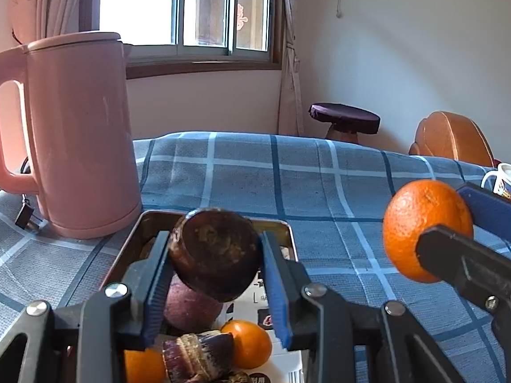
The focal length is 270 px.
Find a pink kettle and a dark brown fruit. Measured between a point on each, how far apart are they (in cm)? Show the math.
Pink kettle: pixel (69, 78), depth ≈ 23.0 cm
Dark brown fruit: pixel (215, 246), depth ≈ 10.3 cm
Gap in the image plane ≈ 18.9 cm
Depth gap = 23.0 − 10.3 = 12.7 cm
Distance = √(gap in the image plane² + depth gap²) = √(18.9² + 12.7²) = 22.8 cm
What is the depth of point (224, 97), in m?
1.746
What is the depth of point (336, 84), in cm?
233.2
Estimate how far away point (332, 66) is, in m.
2.287
